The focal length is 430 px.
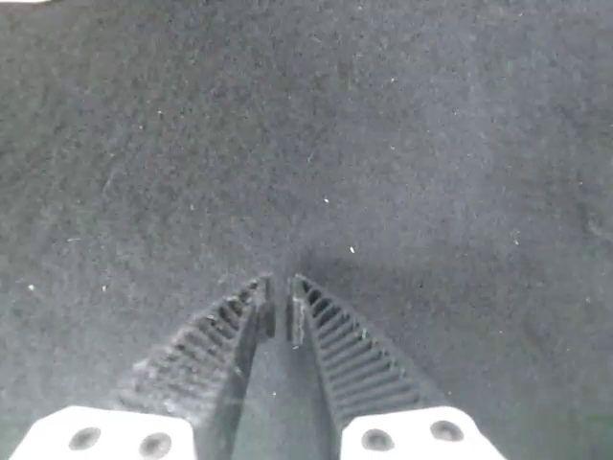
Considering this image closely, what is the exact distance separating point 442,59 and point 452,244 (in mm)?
61

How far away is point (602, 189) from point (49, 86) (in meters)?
0.183

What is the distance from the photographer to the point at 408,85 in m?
0.144

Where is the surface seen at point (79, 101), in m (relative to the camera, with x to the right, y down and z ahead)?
(-0.072, -0.040, 0.142)

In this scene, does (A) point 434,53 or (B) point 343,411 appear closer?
(B) point 343,411

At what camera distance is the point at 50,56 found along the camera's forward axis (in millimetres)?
142

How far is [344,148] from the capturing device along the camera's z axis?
0.468 ft

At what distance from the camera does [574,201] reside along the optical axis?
14.2 cm

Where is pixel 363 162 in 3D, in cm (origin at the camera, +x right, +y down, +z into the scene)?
(2.0, -2.0, 14.2)

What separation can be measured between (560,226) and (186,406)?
12.5cm

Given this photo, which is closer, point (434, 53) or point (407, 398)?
point (407, 398)

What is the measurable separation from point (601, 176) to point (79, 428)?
16.0 cm

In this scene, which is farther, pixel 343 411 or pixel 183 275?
pixel 183 275

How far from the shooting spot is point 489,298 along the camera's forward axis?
0.138 meters

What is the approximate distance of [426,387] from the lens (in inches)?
3.50

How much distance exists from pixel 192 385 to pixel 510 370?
99 mm

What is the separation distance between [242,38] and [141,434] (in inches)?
4.71

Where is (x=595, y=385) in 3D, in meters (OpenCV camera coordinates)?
(0.091, 0.050, 0.135)

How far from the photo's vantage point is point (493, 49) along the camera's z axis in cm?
14.5

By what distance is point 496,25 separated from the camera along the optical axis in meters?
0.145

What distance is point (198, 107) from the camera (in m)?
0.143
